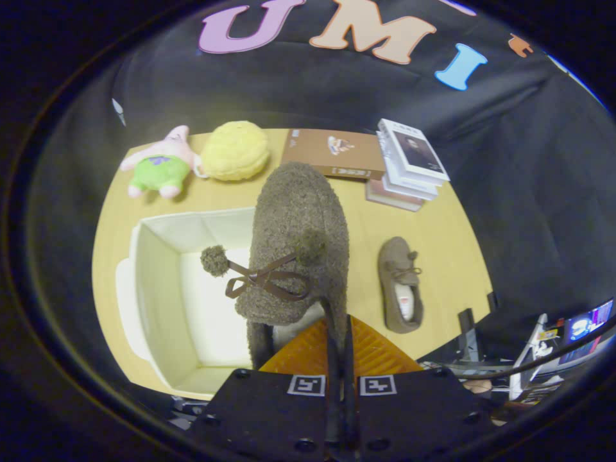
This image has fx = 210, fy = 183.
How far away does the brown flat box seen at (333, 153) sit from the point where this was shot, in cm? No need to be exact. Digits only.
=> 51
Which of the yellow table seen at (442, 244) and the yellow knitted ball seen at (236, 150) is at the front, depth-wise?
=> yellow knitted ball
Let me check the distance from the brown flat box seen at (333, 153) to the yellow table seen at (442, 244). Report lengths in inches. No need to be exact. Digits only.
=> 17
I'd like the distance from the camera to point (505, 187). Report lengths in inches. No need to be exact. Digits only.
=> 27
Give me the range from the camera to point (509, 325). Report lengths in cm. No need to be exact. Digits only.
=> 72
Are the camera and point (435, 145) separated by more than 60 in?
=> No.
